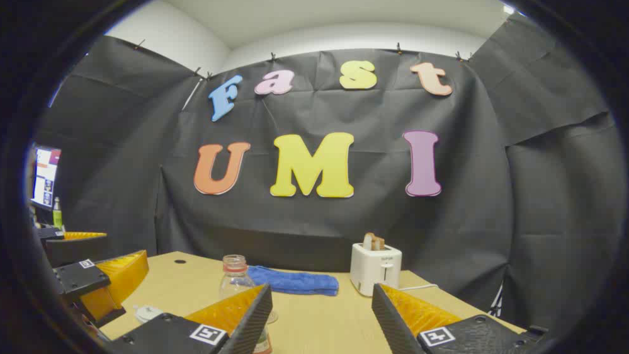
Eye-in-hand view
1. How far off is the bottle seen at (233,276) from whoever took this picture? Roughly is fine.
0.19m
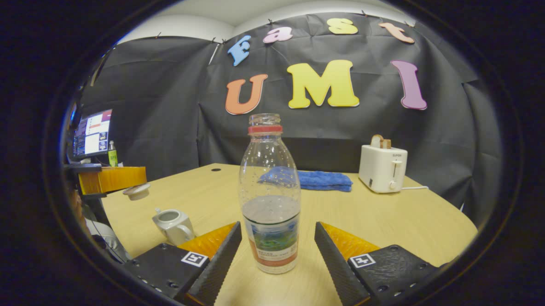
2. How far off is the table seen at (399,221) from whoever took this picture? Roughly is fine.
0.21m
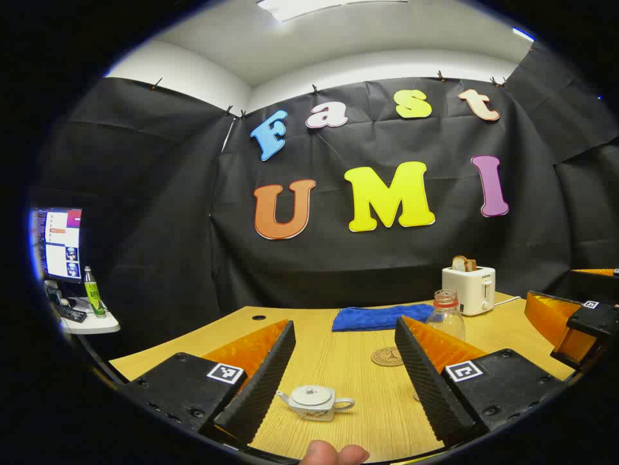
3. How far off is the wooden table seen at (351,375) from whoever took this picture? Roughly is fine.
0.29m
